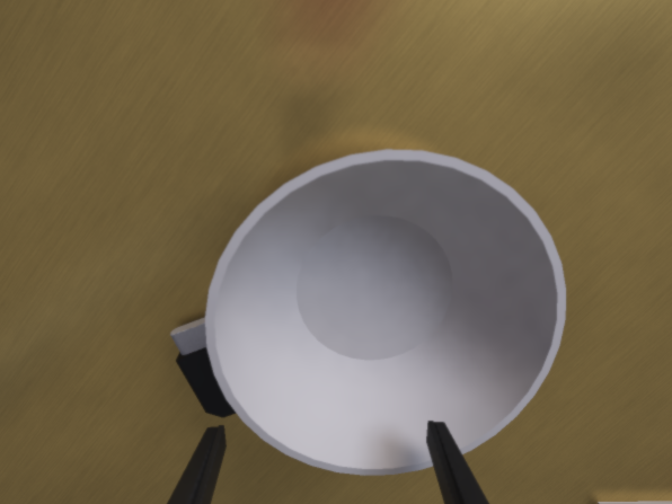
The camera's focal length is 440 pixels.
Tell me the distance from the viewpoint to the plug near (200, 368). Measure in mm. Answer: 178
Estimate the depth separation of the bowl near (385, 310) relative to the point at (367, 194). Measure in mm. Answer: 25
Is the point at (602, 459) set back farther from the camera than the point at (427, 6)? Answer: Yep
Give me the direct distance from the bowl near (385, 310) to the point at (602, 459). Measure in mm. Answer: 144
What depth does the camera see the point at (103, 158) at (mm)? Answer: 159
